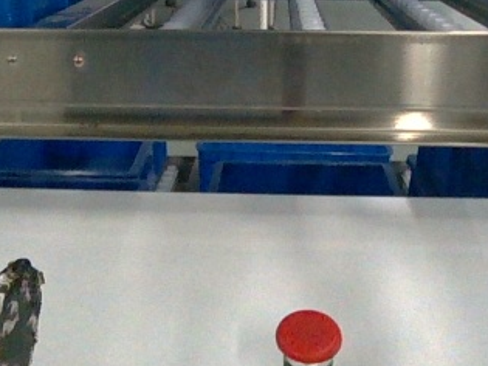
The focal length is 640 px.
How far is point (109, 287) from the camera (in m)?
0.502
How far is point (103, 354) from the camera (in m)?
0.443
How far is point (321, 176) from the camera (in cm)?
117.4
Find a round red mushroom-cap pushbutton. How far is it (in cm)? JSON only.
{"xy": [310, 335], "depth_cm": 36.3}
